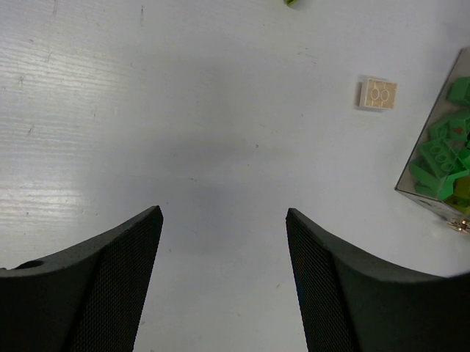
**Question:** What depth would a depth sensor at the camera report for the containers, in mm? No need to be exact. Answer in JSON.
**Answer:** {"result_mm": 390}

**Question:** I need the width of the tan lego. I need it in mm. No need to be exact. Answer in JSON.
**Answer:** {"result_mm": 32}

**Question:** How far from the camera would you say the tan lego is, in mm? No need to be exact. Answer in JSON.
**Answer:** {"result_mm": 330}

